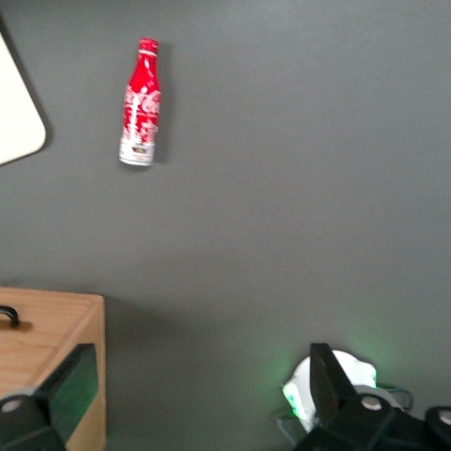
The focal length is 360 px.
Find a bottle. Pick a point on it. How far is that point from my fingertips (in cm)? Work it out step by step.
Where the fingertips would meet: at (199, 350), depth ≈ 15.5 cm
Bottle: at (144, 96), depth ≈ 55.1 cm
Ahead = object depth - fingertip depth = 55.1 - 15.5 = 39.6 cm
Right of the fingertips ≈ -10.9 cm
Down from the fingertips ≈ -25.1 cm
Total distance = sqrt(ahead^2 + right^2 + down^2) = sqrt(39.6^2 + (-10.9)^2 + (-25.1)^2) = 48.1 cm
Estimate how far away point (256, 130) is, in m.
0.599
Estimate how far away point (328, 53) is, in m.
0.569
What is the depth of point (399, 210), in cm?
64.1
